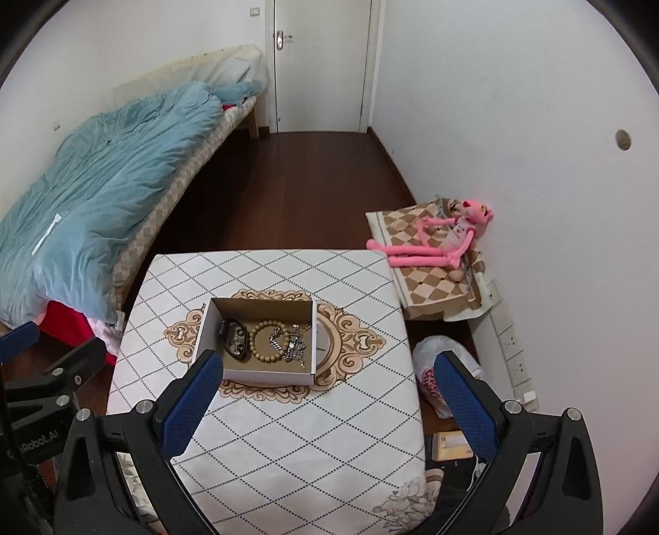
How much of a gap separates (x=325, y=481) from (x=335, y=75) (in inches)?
98.83

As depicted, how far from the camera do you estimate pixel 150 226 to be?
2.079 feet

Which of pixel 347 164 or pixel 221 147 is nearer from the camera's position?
pixel 347 164

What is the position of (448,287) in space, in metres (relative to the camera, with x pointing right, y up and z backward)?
(0.403, -0.026, -0.782)

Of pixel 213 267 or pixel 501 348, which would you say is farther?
pixel 501 348

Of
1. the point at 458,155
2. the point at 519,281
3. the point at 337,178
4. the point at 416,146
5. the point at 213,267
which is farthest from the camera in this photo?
the point at 337,178

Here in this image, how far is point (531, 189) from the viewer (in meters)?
0.497

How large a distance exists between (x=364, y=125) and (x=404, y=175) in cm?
106.5

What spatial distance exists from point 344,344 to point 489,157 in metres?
0.763

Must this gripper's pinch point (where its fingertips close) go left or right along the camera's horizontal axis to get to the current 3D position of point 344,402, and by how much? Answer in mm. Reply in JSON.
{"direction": "right", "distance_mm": 26}

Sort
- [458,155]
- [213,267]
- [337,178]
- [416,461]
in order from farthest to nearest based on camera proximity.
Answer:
[337,178] > [458,155] > [213,267] > [416,461]

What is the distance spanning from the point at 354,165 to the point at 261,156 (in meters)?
0.735

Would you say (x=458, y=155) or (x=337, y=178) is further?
(x=337, y=178)

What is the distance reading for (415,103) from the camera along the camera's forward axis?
1.129m

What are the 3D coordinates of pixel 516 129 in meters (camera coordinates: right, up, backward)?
(0.554, 0.439, -0.489)

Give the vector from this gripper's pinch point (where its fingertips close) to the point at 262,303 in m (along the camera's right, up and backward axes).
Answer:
(-0.106, -0.001, -0.270)

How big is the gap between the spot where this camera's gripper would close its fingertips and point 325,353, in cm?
29.9

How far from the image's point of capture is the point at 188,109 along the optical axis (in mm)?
1008

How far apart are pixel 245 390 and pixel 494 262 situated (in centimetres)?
79.3

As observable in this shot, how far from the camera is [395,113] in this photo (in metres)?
1.456

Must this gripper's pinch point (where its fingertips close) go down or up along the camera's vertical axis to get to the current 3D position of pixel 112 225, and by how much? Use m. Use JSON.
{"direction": "up", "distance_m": 0.176}

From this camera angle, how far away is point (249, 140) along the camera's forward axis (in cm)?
202.1

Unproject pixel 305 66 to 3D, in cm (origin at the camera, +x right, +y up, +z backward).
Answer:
(-18.8, 182.8, -160.1)

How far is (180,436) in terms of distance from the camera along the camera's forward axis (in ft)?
0.211

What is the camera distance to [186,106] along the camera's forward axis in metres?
1.024

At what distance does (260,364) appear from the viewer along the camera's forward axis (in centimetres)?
39.5

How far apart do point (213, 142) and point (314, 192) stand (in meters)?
0.679
